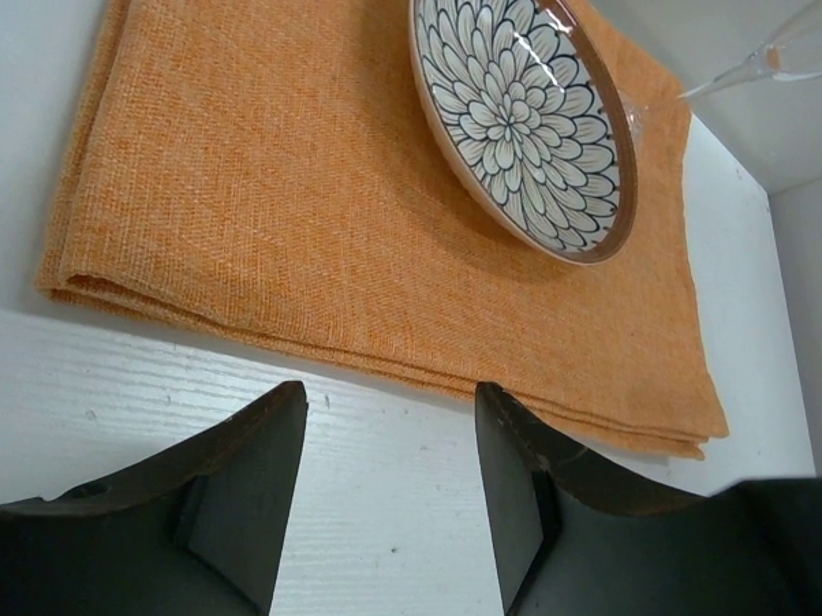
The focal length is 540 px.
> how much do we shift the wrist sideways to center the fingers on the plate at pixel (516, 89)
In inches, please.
right: 2.8
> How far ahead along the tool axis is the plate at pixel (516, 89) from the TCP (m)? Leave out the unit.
0.269
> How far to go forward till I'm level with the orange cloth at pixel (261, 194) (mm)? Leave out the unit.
98
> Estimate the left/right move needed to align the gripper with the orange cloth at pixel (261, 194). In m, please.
left: 0.057
